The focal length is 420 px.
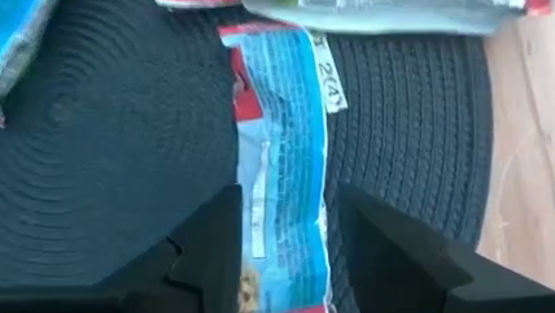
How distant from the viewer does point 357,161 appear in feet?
0.587

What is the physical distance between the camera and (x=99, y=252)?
184 millimetres

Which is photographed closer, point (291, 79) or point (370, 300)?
point (370, 300)

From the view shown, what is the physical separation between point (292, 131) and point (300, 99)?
13 mm

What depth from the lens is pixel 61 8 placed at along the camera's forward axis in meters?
0.195

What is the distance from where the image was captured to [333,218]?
17.7 centimetres

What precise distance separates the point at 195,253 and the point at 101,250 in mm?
134

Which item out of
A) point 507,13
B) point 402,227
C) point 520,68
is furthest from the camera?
point 520,68

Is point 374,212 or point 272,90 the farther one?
point 272,90

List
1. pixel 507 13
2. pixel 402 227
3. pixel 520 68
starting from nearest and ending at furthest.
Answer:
pixel 402 227 → pixel 507 13 → pixel 520 68

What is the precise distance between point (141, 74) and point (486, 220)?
160 mm

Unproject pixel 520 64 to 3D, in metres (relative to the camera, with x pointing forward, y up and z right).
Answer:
(0.180, 0.039, 0.102)

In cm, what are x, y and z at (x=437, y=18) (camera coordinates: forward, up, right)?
(16.5, 5.4, 6.3)

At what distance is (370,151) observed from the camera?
0.179m

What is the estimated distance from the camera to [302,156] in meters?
0.164

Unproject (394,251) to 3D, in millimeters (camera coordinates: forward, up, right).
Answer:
(75, -16, 20)

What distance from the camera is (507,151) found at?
0.177 meters

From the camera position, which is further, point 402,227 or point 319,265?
point 319,265

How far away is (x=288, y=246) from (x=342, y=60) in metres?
0.082

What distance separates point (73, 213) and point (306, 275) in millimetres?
107

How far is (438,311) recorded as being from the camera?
0.063m

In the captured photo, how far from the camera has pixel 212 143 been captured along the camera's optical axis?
18.4 centimetres

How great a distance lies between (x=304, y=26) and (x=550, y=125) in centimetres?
10.8
